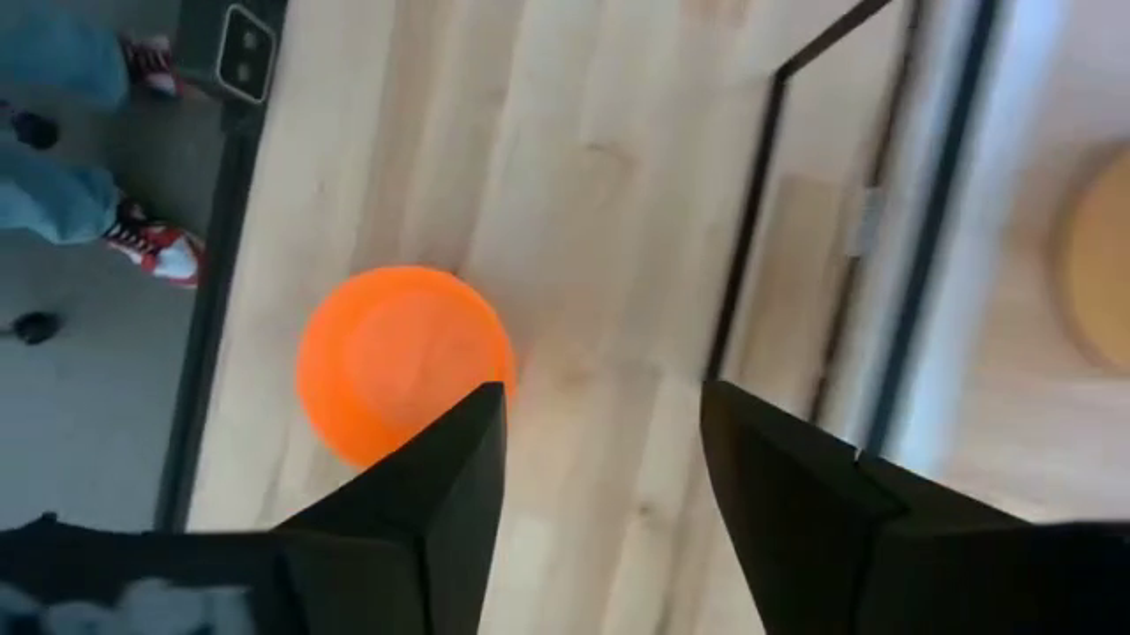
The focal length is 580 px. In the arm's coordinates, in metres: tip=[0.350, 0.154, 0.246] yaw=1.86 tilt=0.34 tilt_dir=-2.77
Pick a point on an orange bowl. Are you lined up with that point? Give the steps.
Orange bowl: at (406, 343)
Spot straight below the gripper: (591, 339)
Error right in the image ≈ -0.114 m
Error up in the image ≈ -0.002 m
Image right, in the arm's axes = (cos(yaw), sin(yaw)) = (cos(1.86), sin(1.86)) = (-0.285, 0.958)
Image up, in the arm's axes = (-sin(yaw), cos(yaw)) = (-0.958, -0.285)
Move = error right × image right + error up × image up = -0.114 × (-0.285, 0.958) + (-0.002) × (-0.958, -0.285) = (0.034, -0.109) m
New position = tip + move = (0.350, 0.154) + (0.034, -0.109) = (0.384, 0.045) m
Distance to move = √(0.034² + (-0.109)²) = 0.114 m
Lined up (within 0.02 m)? 0.114 ≥ 0.02, so no
